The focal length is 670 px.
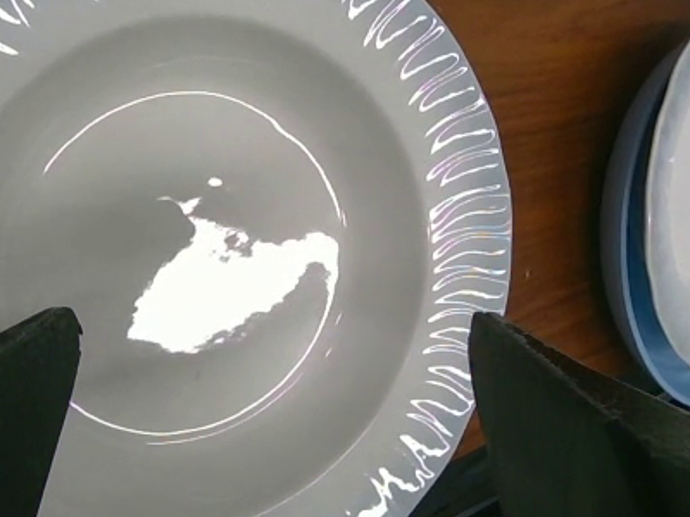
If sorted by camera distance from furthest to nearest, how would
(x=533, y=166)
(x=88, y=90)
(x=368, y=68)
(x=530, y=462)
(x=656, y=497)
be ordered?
1. (x=533, y=166)
2. (x=368, y=68)
3. (x=88, y=90)
4. (x=530, y=462)
5. (x=656, y=497)

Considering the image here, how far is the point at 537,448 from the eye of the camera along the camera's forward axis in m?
0.109

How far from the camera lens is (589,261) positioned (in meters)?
0.328

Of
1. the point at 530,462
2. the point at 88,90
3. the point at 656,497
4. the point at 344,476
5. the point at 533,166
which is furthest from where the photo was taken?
the point at 533,166

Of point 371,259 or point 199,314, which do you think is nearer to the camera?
point 199,314

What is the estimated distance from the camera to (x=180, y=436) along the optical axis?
0.689 feet

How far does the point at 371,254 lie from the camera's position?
0.763 ft

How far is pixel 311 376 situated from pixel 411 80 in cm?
10.4

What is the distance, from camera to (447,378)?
0.235 m

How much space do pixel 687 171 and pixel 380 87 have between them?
20.5 centimetres

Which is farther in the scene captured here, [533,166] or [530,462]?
[533,166]

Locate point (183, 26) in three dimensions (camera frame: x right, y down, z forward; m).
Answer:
(-0.043, -0.062, 0.175)

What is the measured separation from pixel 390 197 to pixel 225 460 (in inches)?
3.91

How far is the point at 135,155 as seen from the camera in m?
0.192

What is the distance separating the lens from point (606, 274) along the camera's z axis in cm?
31.5

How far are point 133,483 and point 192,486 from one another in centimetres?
1.8

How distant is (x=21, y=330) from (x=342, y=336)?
12.8 centimetres

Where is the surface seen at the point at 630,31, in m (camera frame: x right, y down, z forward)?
(0.137, -0.109, 0.323)

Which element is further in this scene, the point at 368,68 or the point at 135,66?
the point at 368,68

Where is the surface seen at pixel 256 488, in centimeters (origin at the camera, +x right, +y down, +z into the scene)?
(-2.8, 7.1, 21.1)

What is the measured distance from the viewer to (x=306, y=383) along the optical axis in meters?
0.231

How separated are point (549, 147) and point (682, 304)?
0.094 metres

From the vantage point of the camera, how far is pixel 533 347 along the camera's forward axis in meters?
0.120
